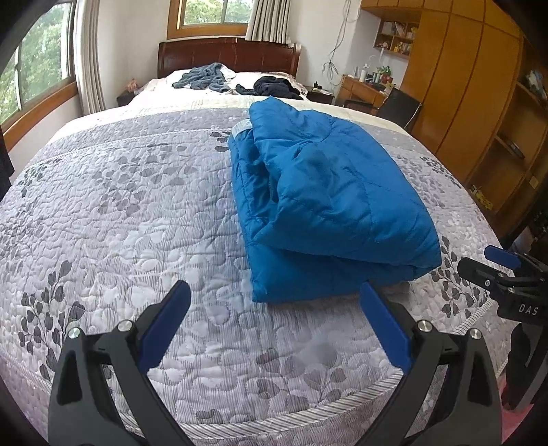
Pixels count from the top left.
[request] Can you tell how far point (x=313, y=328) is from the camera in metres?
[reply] It's about 0.191 metres away.
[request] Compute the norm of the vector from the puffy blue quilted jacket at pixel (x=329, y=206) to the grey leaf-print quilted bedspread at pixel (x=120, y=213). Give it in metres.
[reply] About 0.276 metres.
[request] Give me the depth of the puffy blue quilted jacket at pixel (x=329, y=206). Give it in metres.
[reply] Around 0.138 metres.
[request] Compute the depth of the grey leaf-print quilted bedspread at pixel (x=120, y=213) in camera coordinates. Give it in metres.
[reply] It's 0.240 metres away.
